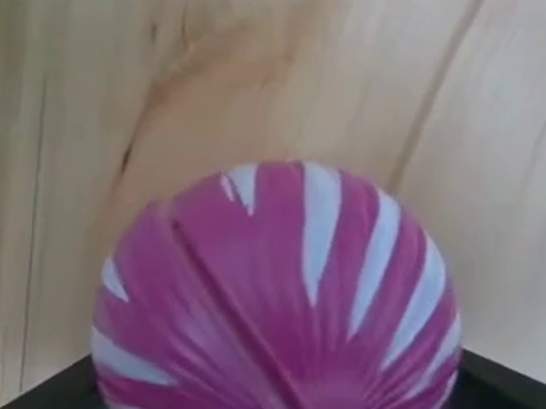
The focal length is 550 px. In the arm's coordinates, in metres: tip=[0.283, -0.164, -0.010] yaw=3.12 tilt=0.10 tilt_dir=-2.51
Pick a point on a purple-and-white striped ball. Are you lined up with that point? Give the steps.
Purple-and-white striped ball: at (278, 322)
Where the gripper would land: (275, 360)
Offset right in the picture ≈ -0.005 m
Offset up in the picture ≈ 0.023 m
Picture right, in the arm's axes = (cos(yaw), sin(yaw)) = (cos(3.12), sin(3.12)) = (-1.000, 0.022)
Picture up, in the arm's axes = (-sin(yaw), cos(yaw)) = (-0.022, -1.000)
Move = offset right * picture right + offset up * picture up = -0.005 * (-1.000, 0.022) + 0.023 * (-0.022, -1.000) = (0.004, -0.023) m
Goal = tip + move = (0.283, -0.164) + (0.004, -0.023) = (0.287, -0.187) m
Distance to move = sqrt(0.004^2 + (-0.023)^2) = 0.023 m
Lined up (within 0.02 m)? 0.023 >= 0.02, so no
